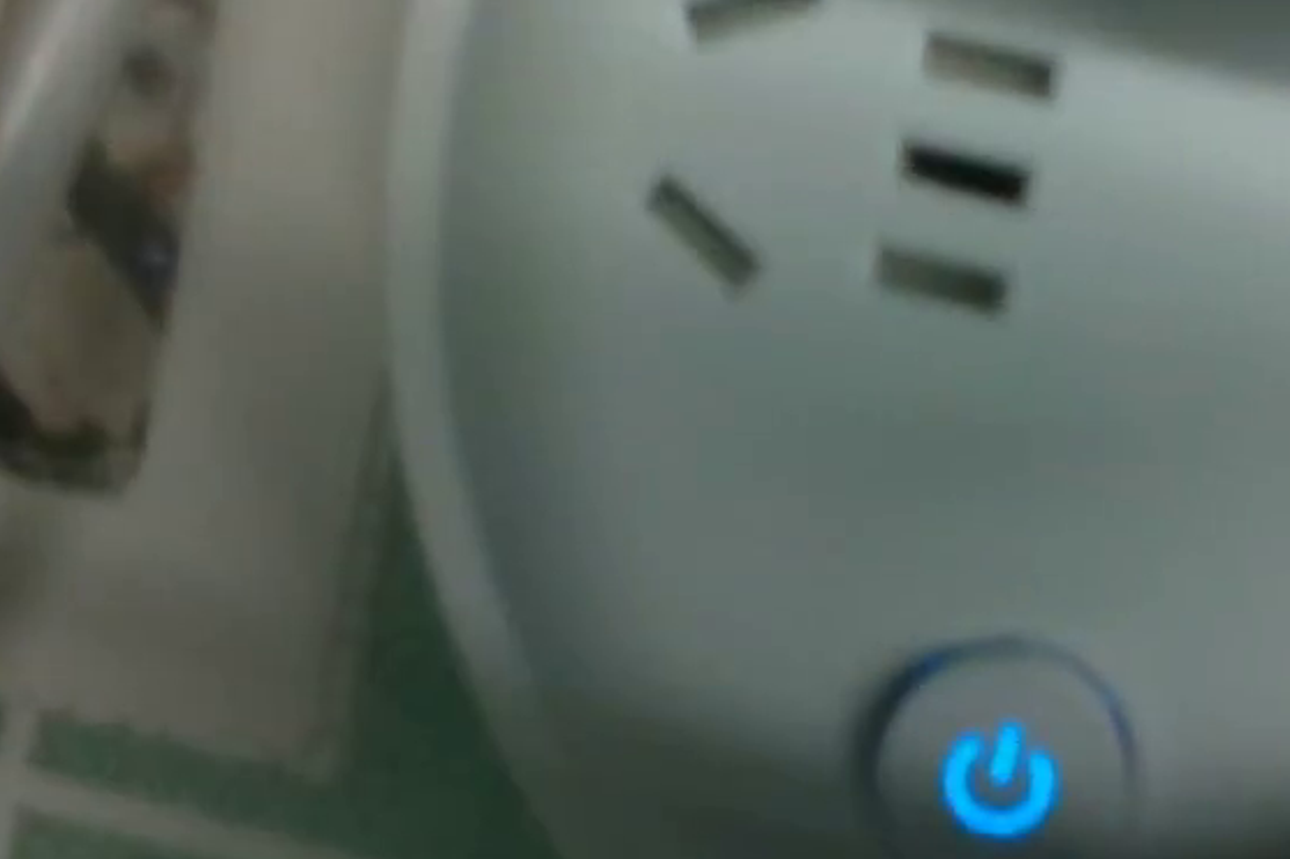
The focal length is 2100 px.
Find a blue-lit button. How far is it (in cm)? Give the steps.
Location: (1001, 760)
Edge pixels: (876, 752), (1129, 752)
Apparent size = 1129 - 876 = 253 px
Actual size ≈ 1.5 cm
Distance from the camera = focal length · actual size / apparent size = 2100 · 1.5 / 253 = 12.5 cm
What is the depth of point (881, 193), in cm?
12.3
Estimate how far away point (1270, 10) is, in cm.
11.9
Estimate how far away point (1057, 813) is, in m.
0.126
